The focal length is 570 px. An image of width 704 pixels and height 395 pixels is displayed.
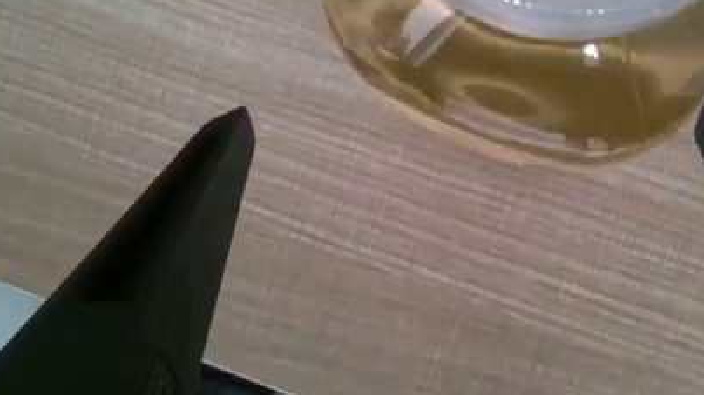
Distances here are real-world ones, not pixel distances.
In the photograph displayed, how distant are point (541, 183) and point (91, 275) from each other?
0.16 meters

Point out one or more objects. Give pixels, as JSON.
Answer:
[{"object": "bottle", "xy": [541, 49]}]

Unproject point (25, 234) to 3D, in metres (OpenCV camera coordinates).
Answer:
(-0.133, 0.014, 0.254)

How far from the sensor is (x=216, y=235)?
0.11 meters

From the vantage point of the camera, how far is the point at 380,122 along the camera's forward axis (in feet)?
0.71

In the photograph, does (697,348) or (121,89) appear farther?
(121,89)

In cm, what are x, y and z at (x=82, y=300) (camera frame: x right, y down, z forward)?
(-3.5, 1.3, 8.0)

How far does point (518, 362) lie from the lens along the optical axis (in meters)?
0.21

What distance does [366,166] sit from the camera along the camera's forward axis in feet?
0.72

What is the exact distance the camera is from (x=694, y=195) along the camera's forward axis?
192mm

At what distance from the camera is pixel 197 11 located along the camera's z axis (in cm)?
23.3

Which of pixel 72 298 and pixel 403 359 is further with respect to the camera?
pixel 403 359

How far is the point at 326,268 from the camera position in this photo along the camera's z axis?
0.738 ft

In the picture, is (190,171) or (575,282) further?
(575,282)

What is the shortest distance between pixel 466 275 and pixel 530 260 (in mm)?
25

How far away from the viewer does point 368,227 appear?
22.0 cm

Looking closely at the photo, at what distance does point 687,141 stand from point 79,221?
24.0cm

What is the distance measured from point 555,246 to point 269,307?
112 mm
